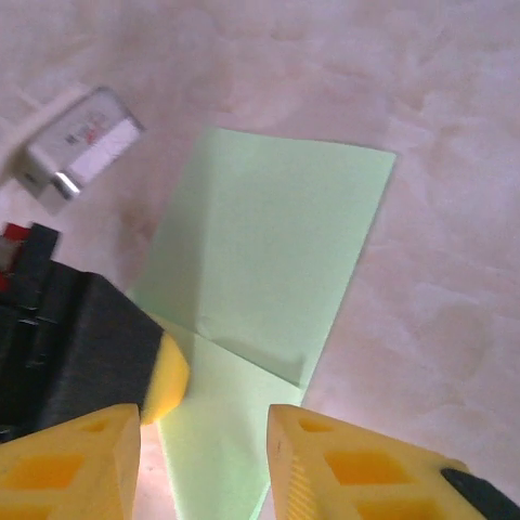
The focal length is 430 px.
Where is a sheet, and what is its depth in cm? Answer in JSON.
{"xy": [277, 238], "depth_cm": 18.7}
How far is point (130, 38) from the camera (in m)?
0.263
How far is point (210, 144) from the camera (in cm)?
21.5
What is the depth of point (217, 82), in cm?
22.3
